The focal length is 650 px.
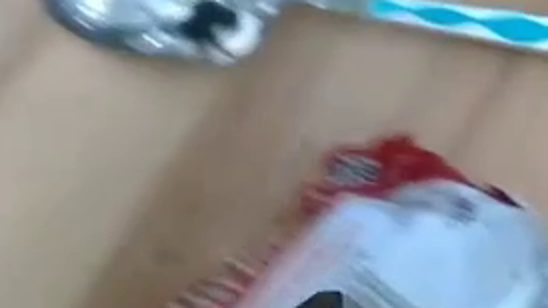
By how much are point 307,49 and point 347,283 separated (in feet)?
0.245

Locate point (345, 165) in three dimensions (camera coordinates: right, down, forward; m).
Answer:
(0.018, 0.003, 0.164)

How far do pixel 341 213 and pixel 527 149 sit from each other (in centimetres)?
9.5

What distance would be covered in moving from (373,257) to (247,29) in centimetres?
7.0

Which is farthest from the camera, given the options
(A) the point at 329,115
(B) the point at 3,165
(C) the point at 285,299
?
(A) the point at 329,115

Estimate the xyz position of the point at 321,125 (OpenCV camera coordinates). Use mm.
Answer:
(14, -8, 193)

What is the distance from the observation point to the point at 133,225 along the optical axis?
180 millimetres

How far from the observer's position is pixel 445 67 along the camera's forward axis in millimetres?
203

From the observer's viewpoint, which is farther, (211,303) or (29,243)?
(29,243)

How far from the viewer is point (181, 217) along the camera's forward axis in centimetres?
18.3

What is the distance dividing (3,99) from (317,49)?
0.081 metres

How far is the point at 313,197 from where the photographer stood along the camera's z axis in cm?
15.9

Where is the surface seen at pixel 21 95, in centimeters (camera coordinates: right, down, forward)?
(-6.0, -1.4, 17.3)

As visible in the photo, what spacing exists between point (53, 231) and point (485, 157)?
5.10 inches

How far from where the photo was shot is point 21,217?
0.174 m

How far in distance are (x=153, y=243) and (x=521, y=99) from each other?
12.6cm

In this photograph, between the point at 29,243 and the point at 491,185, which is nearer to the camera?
the point at 29,243

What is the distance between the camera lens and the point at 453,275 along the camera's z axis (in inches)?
5.98

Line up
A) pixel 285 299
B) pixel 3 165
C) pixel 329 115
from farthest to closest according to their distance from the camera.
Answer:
pixel 329 115 → pixel 3 165 → pixel 285 299

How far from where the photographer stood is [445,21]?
0.188 metres

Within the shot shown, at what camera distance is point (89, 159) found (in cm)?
17.7

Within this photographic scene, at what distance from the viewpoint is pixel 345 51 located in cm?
19.4

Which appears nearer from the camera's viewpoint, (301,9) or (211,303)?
(211,303)
